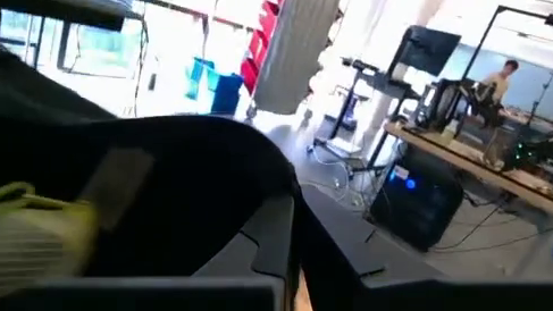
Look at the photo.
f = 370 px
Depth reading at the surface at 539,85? 355 cm
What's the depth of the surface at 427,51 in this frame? 261 cm
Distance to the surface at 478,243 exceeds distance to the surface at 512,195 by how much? 38 cm
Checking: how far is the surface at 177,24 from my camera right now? 350 cm
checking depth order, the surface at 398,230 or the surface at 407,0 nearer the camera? the surface at 398,230
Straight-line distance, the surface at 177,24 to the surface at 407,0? 248 cm
